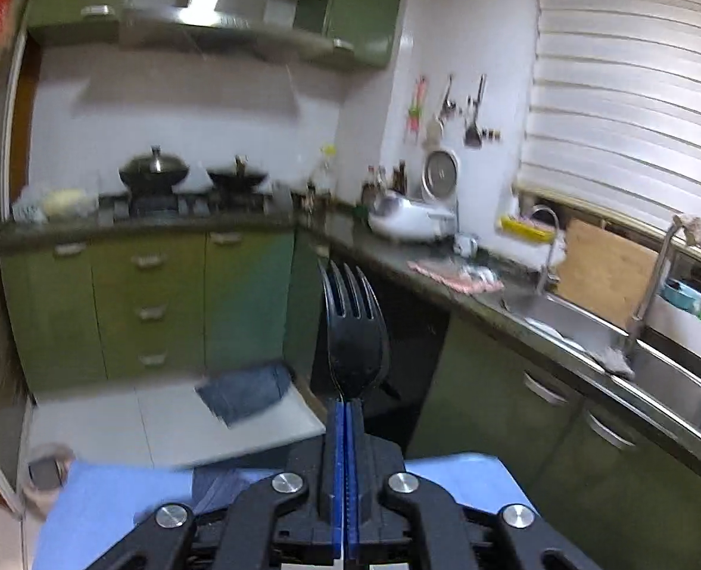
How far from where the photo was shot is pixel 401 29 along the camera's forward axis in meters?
1.60

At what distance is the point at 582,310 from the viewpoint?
102.5 cm

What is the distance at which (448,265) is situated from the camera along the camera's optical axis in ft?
3.83

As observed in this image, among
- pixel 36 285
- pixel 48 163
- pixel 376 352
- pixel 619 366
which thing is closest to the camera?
pixel 376 352

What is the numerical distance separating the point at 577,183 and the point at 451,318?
81.3cm

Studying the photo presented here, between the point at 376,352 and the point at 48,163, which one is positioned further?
the point at 48,163

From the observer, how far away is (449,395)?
0.94 meters

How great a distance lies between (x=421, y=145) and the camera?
1684 millimetres

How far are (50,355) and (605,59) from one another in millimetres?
2528

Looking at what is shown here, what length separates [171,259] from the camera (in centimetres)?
131.9

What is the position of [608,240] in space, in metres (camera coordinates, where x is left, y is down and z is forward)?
(-0.880, -0.173, 1.024)

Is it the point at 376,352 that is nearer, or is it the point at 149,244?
the point at 376,352

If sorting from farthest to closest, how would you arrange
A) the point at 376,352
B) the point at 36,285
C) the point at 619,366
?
1. the point at 36,285
2. the point at 619,366
3. the point at 376,352

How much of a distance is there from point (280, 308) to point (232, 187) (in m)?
0.61

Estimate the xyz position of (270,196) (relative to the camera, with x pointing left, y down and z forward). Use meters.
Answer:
(0.425, -0.483, 1.904)

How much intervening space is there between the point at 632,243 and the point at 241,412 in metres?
1.67

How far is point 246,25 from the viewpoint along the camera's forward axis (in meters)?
1.21

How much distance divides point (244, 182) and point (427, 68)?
1.08 meters

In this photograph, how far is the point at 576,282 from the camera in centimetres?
107.1

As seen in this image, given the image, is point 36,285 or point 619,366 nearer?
point 619,366

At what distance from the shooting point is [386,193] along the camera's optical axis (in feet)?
4.75

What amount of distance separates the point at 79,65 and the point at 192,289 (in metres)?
1.31

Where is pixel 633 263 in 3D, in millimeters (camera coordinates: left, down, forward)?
(-924, -96, 937)
